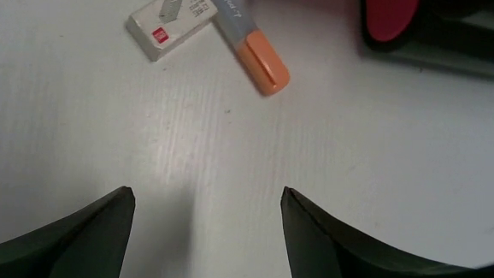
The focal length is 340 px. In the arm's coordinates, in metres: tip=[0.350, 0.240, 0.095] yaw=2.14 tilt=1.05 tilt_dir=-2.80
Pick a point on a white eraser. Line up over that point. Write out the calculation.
White eraser: at (164, 23)
Going straight down, the gripper lands at: (167, 196)
Error right in the picture ≈ -0.009 m
Error up in the picture ≈ 0.110 m
Picture right, in the arm's axes = (cos(yaw), sin(yaw)) = (cos(2.14), sin(2.14)) = (-0.539, 0.842)
Picture up, in the arm's axes = (-sin(yaw), cos(yaw)) = (-0.842, -0.539)
Move = error right * picture right + error up * picture up = -0.009 * (-0.539, 0.842) + 0.110 * (-0.842, -0.539) = (-0.088, -0.067) m
Target = tip + move = (0.350, 0.240) + (-0.088, -0.067) = (0.262, 0.173) m
Length of the move = sqrt((-0.088)^2 + (-0.067)^2) = 0.111 m
Lined up before moving (within 0.02 m)? 0.111 >= 0.02, so no
